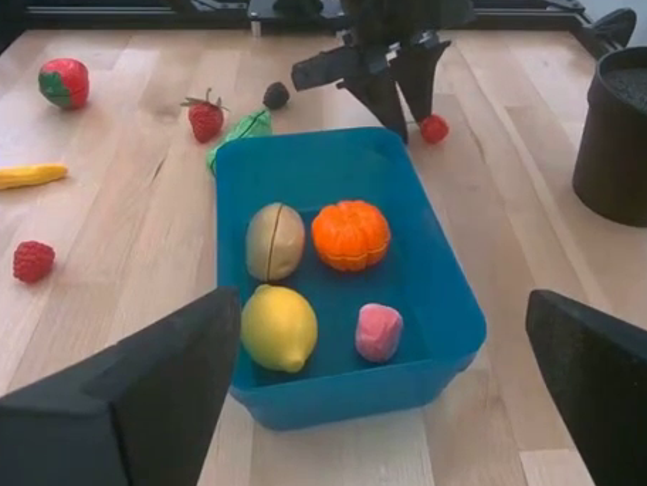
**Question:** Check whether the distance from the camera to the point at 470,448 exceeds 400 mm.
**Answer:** no

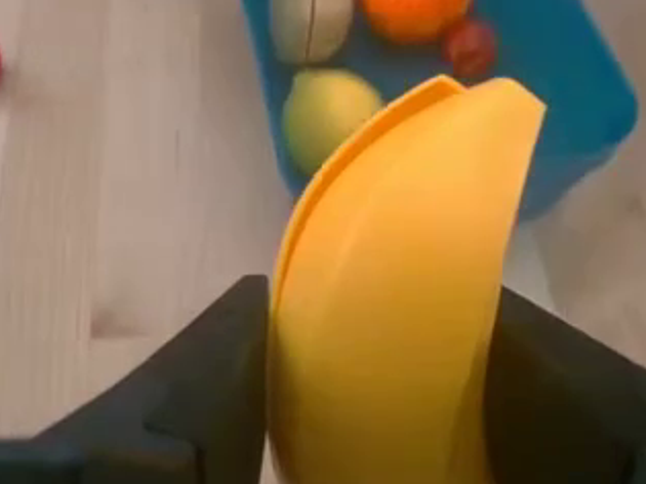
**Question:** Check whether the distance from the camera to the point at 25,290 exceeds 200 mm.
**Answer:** yes

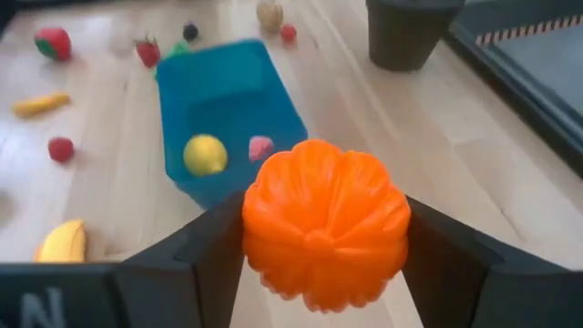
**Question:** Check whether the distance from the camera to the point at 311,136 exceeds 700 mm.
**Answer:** no

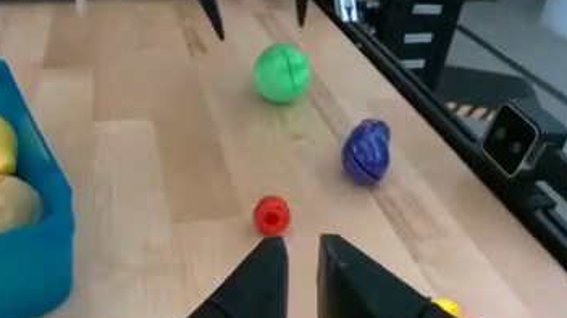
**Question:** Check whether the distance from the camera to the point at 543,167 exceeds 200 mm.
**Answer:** yes

